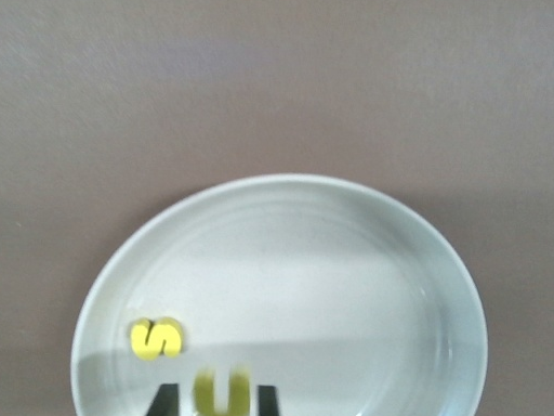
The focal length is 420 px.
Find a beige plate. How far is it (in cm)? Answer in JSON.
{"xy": [354, 280], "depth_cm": 21.0}
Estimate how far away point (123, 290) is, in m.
0.196
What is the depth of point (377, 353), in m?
0.222
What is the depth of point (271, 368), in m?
0.222
